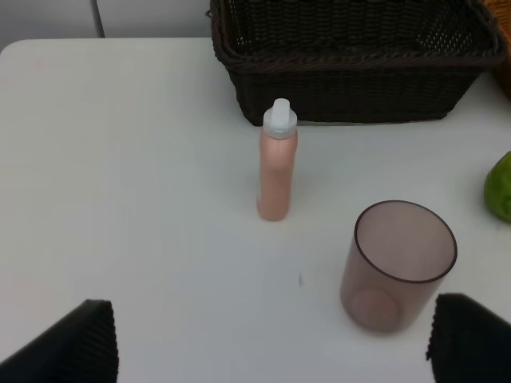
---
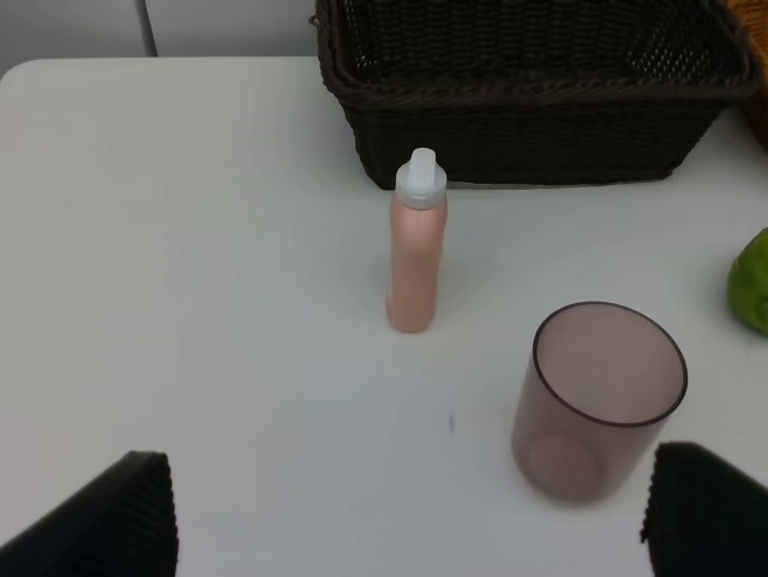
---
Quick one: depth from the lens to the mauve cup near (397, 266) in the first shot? 401 millimetres
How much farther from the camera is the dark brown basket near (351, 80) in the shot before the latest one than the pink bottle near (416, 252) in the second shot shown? 82 millimetres
